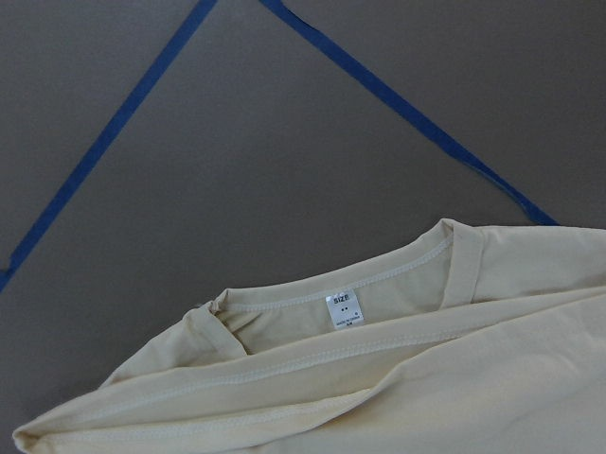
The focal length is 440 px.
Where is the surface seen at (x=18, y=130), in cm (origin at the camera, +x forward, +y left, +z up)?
(30.8, 20.2, 6.8)

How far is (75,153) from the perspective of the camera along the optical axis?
0.306 m

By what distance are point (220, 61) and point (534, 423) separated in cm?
32.0

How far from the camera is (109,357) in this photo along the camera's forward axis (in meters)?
0.312

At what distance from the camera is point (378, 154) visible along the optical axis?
0.292m

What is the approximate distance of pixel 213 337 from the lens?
11.91 inches

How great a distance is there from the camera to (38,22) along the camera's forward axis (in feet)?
0.995

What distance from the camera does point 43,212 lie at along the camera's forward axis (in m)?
0.310

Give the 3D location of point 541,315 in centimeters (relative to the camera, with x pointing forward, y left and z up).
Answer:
(28.0, -15.2, -5.8)

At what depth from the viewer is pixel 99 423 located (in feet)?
1.011

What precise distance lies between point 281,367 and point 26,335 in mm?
187

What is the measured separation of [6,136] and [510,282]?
361mm

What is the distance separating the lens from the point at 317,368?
29.4 centimetres

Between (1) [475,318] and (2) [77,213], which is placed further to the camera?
(2) [77,213]

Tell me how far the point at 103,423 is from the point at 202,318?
104 millimetres

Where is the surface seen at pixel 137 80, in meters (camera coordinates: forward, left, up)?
(0.301, 0.115, 0.100)

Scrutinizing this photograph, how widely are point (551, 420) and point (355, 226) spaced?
0.593ft

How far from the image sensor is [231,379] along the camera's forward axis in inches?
11.73

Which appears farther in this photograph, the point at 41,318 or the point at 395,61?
the point at 41,318

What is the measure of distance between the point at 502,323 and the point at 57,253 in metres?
0.308

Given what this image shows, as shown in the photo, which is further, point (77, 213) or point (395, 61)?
point (77, 213)
